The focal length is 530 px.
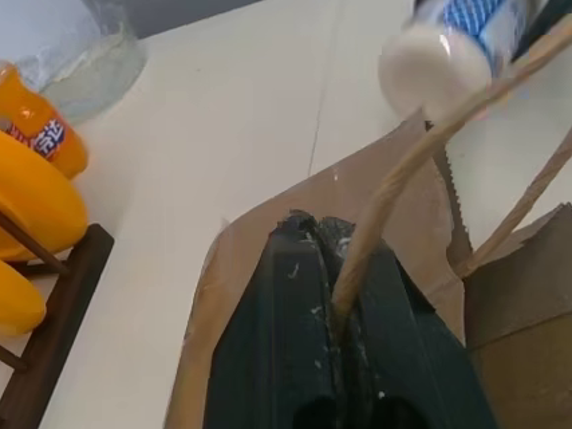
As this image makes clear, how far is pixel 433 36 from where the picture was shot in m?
0.269

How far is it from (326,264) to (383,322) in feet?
0.044

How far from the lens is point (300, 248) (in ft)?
0.248

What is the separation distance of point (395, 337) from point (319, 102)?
0.394 meters

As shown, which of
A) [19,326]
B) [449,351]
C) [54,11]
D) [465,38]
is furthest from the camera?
[54,11]

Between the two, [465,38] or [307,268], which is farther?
[465,38]

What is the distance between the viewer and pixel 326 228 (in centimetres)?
8.2

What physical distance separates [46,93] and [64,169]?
116mm

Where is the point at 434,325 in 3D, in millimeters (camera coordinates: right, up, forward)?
(18, -13, 65)

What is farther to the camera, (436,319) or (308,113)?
(308,113)

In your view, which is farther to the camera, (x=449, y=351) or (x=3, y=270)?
(x=3, y=270)

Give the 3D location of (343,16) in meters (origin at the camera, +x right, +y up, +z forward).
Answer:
(0.056, 0.196, 0.520)

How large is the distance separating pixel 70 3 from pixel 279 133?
1.737ft

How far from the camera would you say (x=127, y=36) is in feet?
2.095

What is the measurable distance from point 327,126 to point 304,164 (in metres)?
0.039

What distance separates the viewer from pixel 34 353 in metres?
0.365

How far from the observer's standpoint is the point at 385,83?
0.995 ft

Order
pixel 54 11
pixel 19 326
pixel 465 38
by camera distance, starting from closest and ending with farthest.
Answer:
pixel 465 38 < pixel 19 326 < pixel 54 11

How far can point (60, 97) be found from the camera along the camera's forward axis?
0.588 metres

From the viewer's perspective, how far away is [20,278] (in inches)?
12.63

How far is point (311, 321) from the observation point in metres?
0.064

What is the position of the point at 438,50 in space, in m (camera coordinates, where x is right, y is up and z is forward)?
(0.077, 0.084, 0.268)
